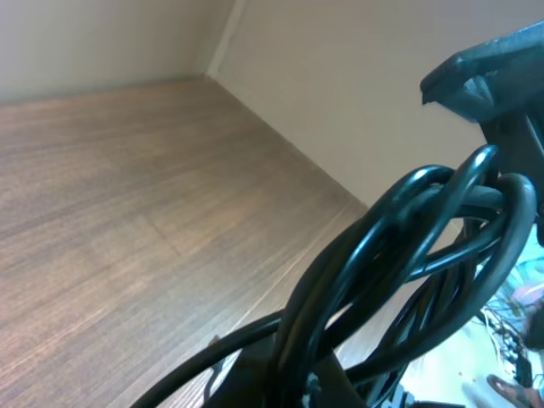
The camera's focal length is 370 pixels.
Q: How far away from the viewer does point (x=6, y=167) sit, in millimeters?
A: approx. 528 mm
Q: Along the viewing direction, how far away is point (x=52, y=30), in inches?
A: approx. 23.6 in
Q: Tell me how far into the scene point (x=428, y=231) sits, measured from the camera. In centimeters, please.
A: approx. 8.3 cm
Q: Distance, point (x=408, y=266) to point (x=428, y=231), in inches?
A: approx. 0.4 in
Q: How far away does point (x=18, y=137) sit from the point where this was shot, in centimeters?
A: approx. 57.3 cm
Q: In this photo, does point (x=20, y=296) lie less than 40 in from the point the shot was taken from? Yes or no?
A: yes
